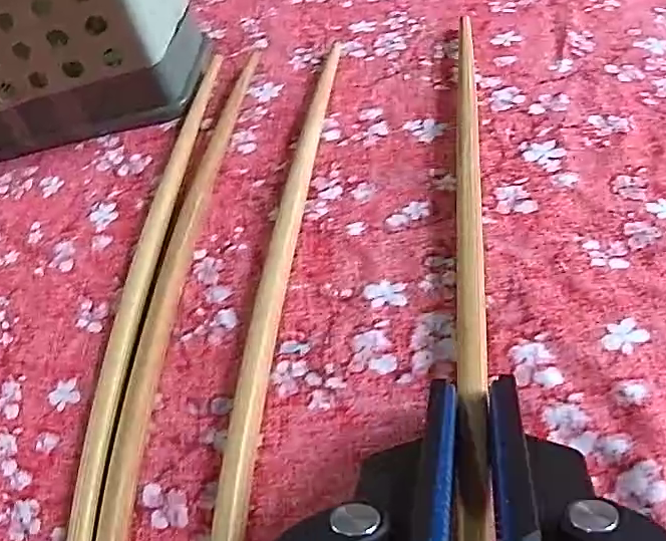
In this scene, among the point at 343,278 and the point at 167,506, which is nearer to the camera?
the point at 167,506

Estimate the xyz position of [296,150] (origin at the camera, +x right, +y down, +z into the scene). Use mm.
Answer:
(-12, -38, 194)

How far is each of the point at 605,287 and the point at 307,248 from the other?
0.08m

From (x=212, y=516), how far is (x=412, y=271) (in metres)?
0.08

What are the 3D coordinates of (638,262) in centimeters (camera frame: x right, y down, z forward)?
(7.5, -0.2, 14.1)

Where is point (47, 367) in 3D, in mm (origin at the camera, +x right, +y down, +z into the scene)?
(-85, 28, 167)

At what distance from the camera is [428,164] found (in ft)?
0.59

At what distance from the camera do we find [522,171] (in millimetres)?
169

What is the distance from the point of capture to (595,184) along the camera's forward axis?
16.0 centimetres

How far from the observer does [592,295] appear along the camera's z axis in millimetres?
138

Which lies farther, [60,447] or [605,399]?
[60,447]

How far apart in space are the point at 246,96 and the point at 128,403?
0.12 m

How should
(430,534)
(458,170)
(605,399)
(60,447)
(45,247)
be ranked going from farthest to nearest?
(45,247)
(458,170)
(60,447)
(605,399)
(430,534)

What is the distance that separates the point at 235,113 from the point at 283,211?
2.14 inches

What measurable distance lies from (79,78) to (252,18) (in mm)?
86

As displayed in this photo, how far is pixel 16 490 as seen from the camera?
145 mm

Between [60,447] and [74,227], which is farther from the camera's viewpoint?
[74,227]

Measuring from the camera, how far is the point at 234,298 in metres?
0.17

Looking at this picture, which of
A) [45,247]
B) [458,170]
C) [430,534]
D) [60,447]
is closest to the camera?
[430,534]

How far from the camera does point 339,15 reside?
0.807 ft

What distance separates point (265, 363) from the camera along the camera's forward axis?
0.482ft

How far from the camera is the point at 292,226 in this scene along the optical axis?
17.2cm

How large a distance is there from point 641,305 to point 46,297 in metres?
0.17
